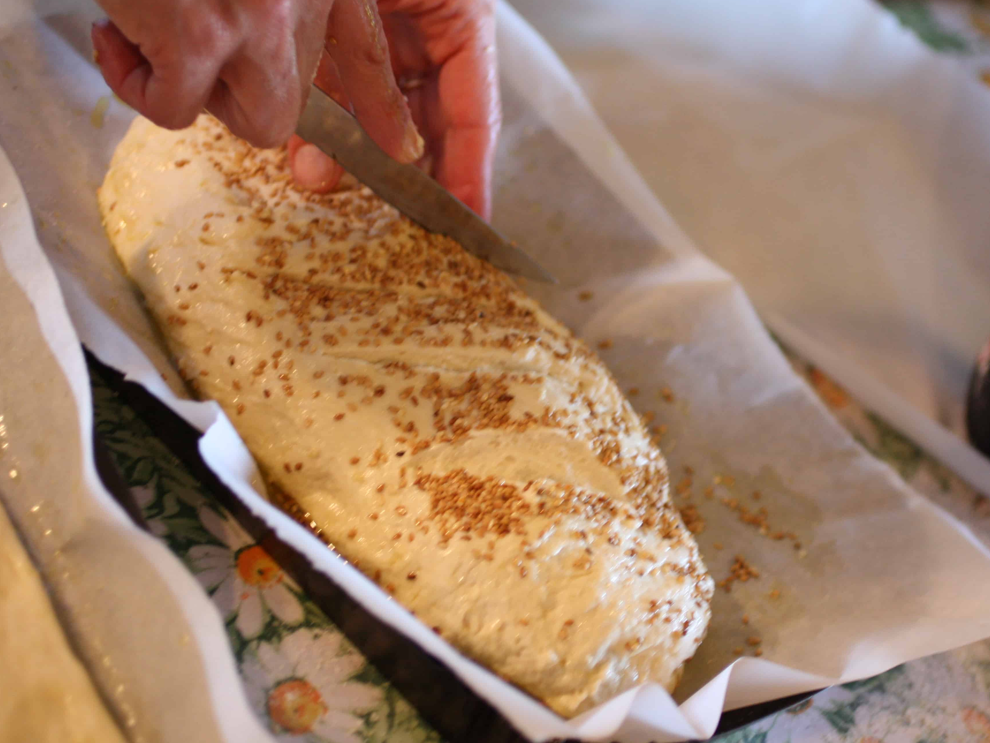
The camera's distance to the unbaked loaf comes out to 35.1 centimetres.
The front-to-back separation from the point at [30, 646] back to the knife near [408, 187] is 9.0 centimetres.
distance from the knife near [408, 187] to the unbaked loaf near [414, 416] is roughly 8.5 centimetres
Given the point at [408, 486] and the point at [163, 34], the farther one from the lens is the point at [408, 486].
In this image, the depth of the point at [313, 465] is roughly 34.7 centimetres.
